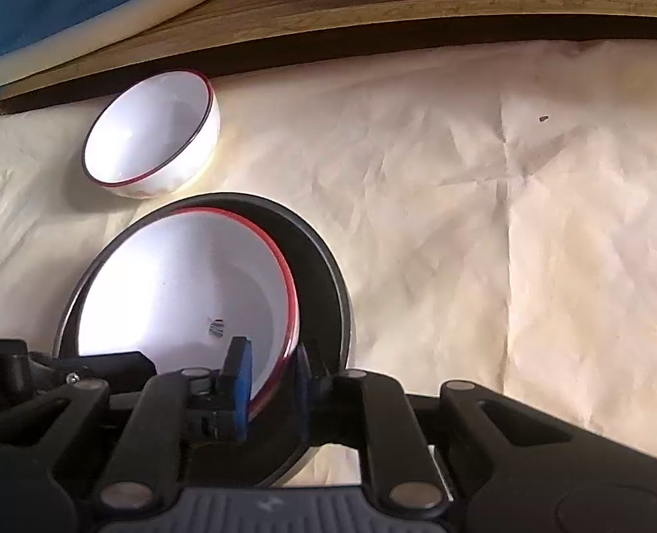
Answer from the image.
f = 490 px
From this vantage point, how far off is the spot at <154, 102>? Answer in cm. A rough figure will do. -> 29 cm.
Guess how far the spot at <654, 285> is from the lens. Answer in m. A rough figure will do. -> 0.18 m.
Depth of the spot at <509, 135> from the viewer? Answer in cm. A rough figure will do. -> 23 cm.
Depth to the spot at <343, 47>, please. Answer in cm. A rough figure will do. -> 27 cm.
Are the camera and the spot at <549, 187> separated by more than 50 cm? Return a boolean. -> False
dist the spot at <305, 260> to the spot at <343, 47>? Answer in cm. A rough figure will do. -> 16 cm.
